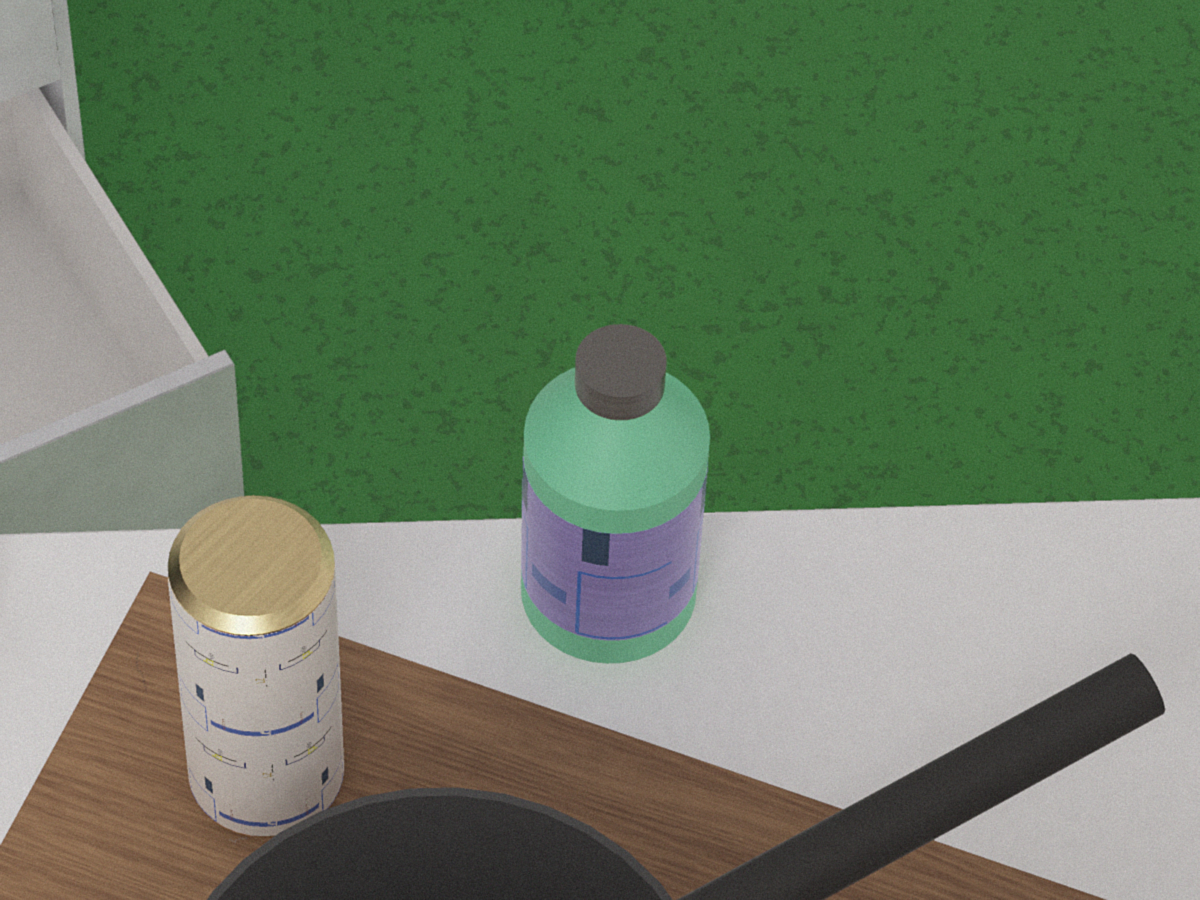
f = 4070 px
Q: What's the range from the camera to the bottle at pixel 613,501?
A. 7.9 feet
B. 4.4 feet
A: B
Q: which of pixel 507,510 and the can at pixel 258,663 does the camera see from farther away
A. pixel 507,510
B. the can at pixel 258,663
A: A
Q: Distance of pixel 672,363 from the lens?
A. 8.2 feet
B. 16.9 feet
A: A
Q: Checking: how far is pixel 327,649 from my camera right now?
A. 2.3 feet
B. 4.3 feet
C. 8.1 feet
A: B
